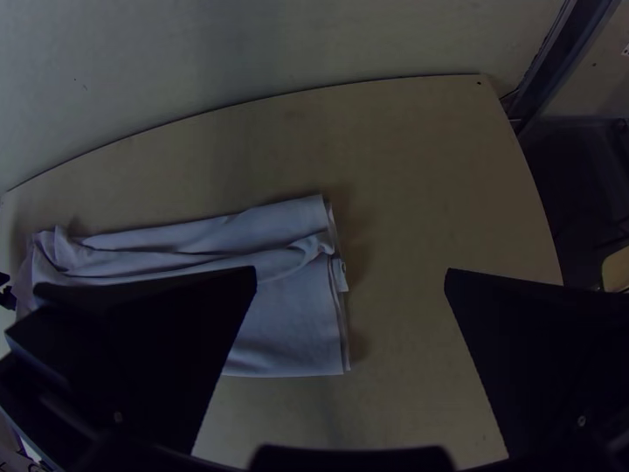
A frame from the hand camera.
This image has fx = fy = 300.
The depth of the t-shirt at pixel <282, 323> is 33 centimetres.
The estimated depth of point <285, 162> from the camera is 37 centimetres.
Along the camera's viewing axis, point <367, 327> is 31 centimetres out.
